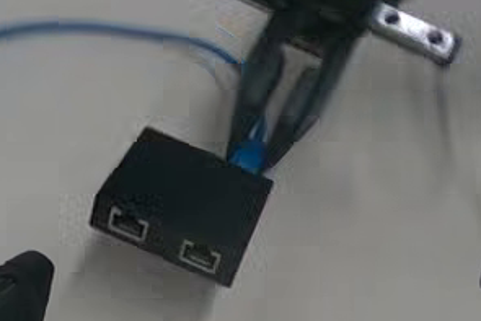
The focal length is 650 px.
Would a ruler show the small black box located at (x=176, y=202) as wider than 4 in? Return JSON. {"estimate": false}
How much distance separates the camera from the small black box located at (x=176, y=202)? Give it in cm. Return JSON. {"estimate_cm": 24.4}
